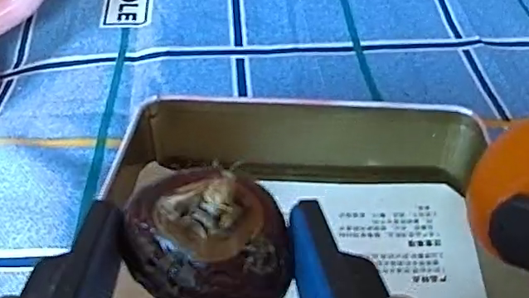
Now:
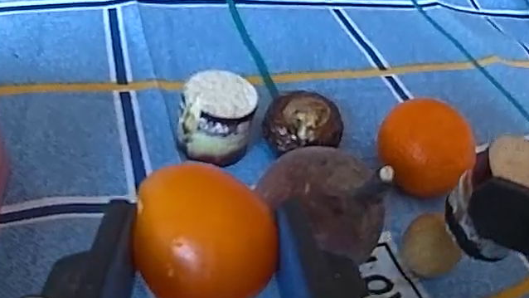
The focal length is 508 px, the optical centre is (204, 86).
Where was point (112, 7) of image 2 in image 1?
[465, 48]
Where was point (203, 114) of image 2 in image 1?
out of view
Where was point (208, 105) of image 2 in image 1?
out of view
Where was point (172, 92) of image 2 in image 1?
out of view
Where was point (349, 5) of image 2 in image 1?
out of view
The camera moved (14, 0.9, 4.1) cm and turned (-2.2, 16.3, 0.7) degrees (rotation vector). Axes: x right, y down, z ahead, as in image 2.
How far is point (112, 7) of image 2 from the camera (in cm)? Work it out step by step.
Same point in image 1: (465, 48)
Lens distortion: too large to triangulate
Estimated depth ≈ 31.0 cm
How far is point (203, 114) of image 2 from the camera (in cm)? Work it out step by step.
Same point in image 1: out of view, so can't triangulate
Estimated depth ≈ 20.8 cm
